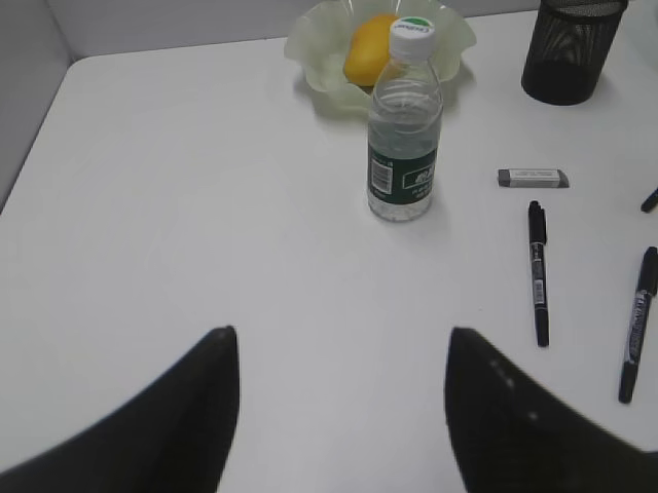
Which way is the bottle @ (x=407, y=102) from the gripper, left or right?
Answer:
Right
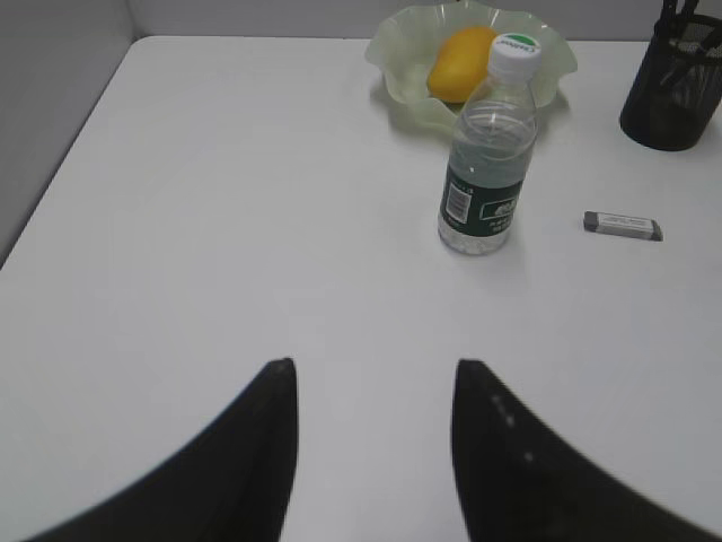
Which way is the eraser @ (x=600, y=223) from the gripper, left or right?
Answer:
Right
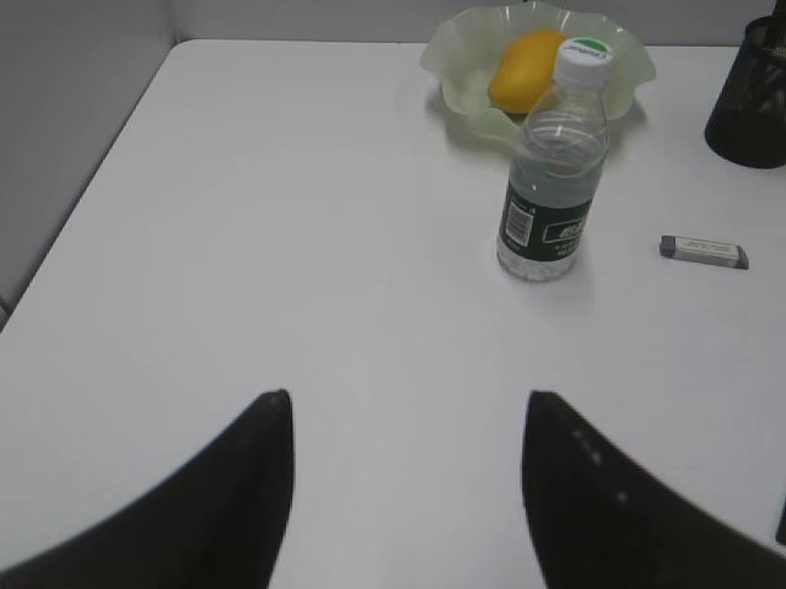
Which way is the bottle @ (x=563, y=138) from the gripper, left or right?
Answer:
Right
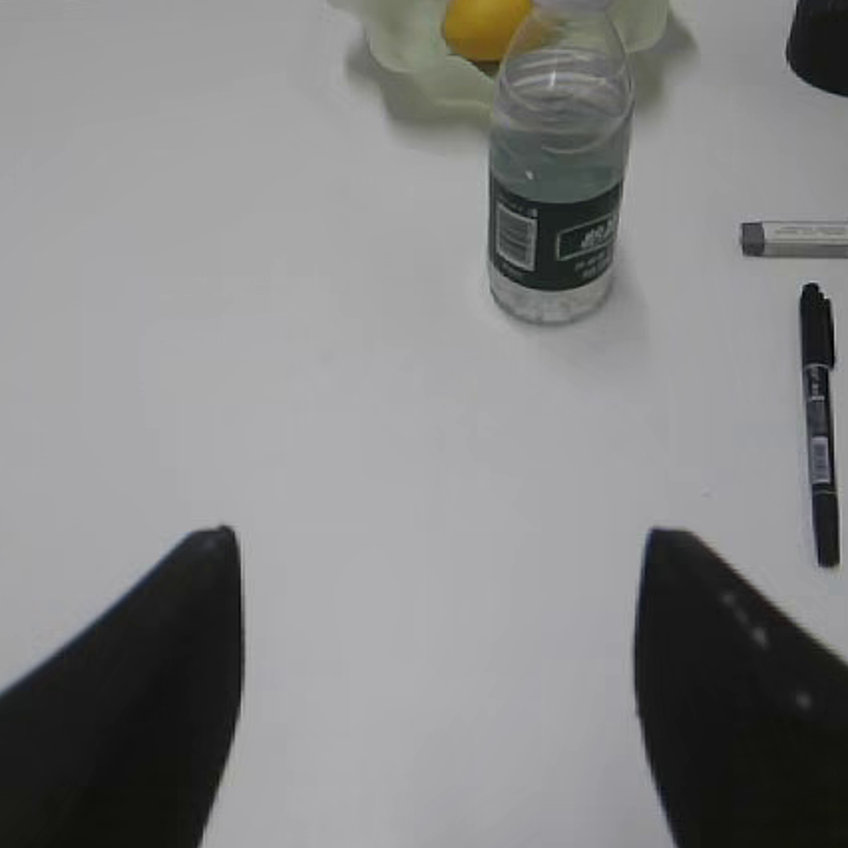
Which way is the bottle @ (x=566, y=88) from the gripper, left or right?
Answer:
Right
